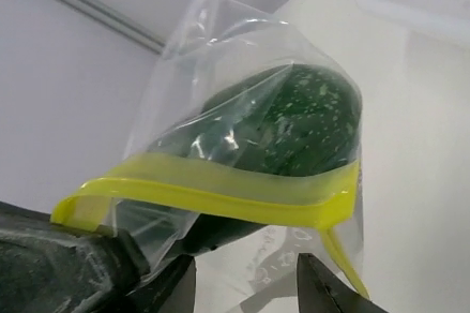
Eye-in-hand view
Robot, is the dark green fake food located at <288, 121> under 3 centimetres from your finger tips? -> No.
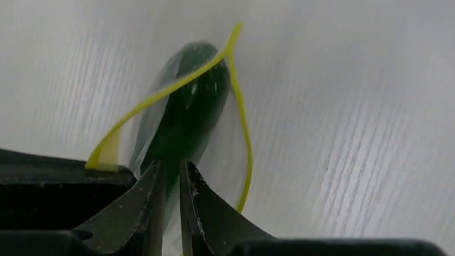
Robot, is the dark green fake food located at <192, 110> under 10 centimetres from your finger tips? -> Yes.
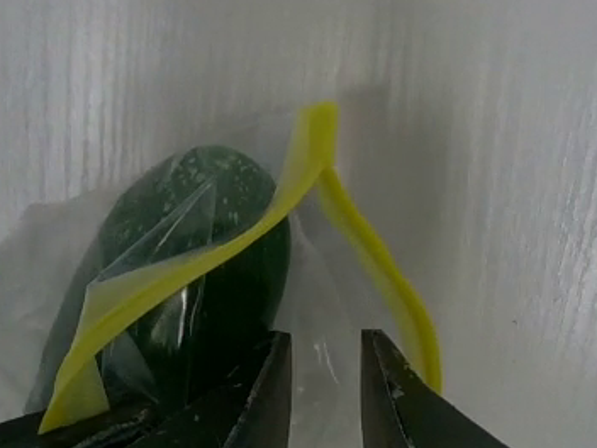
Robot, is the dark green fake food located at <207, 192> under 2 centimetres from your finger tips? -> No.
